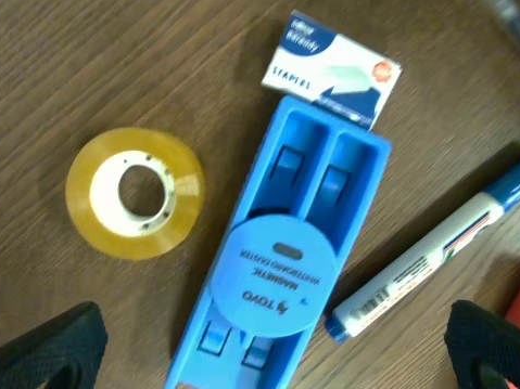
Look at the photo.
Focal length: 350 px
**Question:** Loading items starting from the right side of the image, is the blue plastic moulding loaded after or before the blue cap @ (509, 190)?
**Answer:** After

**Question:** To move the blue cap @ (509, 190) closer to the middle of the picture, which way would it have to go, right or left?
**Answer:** Left

